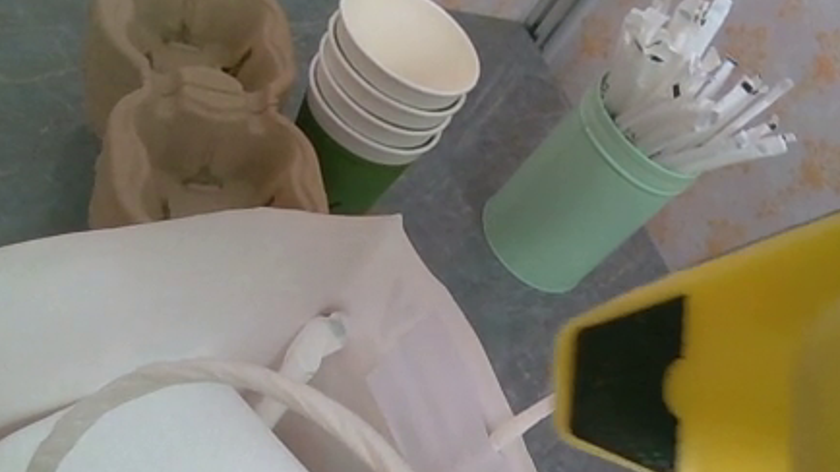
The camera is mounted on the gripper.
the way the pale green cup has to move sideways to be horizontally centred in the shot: left.
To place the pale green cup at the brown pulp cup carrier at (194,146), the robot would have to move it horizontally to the left in the image.
